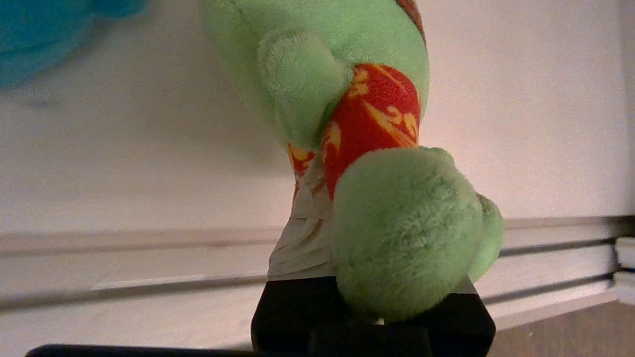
estimated 3D distance, the spot at x=195, y=339 to the spot at x=58, y=61 ... 7.0 inches
point-to-point distance the spot at x=575, y=76–the spot at x=262, y=255 ... 17.3 inches
the spot at x=553, y=65 depth value ... 15.6 inches
the spot at x=487, y=173 z distance from camera ... 13.0 inches
depth reading for the spot at x=575, y=76 ... 16.4 inches
